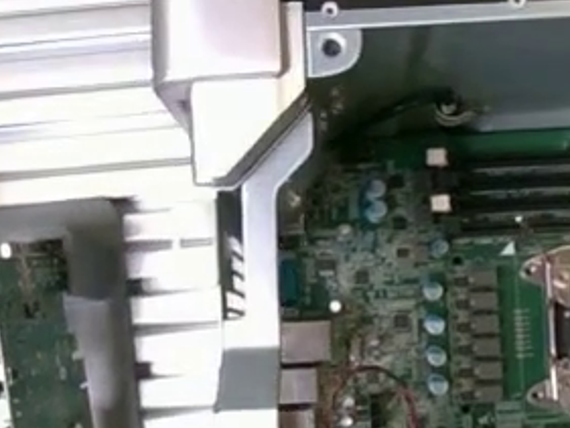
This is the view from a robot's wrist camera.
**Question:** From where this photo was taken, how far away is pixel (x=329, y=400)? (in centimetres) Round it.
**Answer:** 35 cm

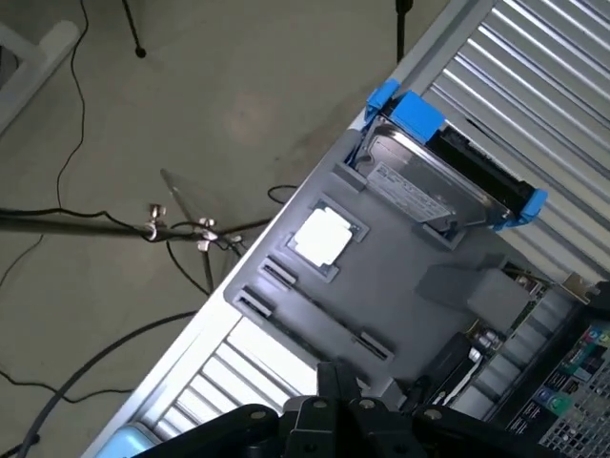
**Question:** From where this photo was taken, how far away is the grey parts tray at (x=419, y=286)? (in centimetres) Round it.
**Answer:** 35 cm

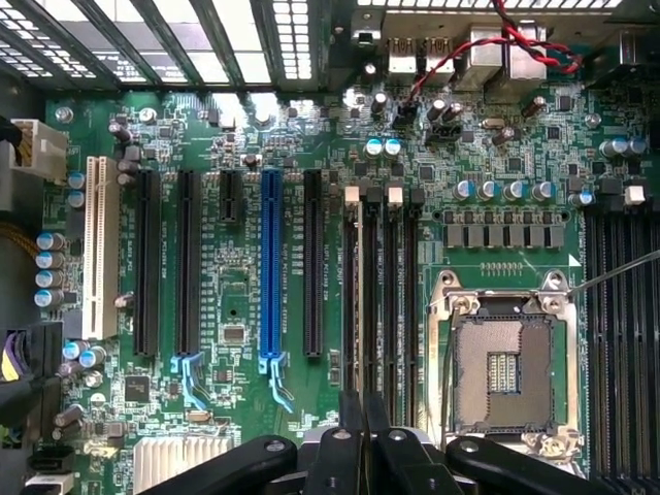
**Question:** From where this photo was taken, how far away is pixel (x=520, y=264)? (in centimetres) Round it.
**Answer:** 21 cm

